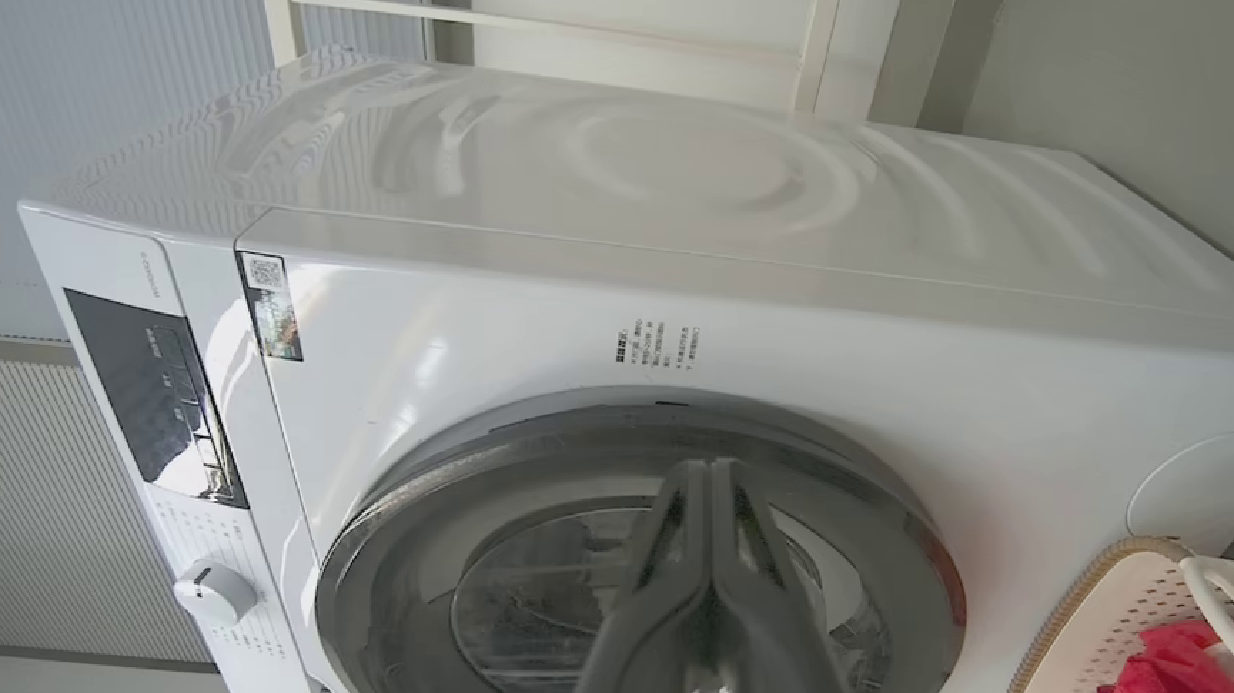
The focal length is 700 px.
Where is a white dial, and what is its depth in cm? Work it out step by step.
Location: (216, 595)
Opposite edges: (184, 571), (242, 615)
Span in the image = √((242 − 184)² + (615 − 571)²) = 73 px
Actual span ≈ 5.4 cm
Distance = focal length × actual span / span in the image = 700 × 5.4 / 73 = 51.8 cm
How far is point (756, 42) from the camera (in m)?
1.153
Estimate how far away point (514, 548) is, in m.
0.502
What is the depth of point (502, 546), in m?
0.496
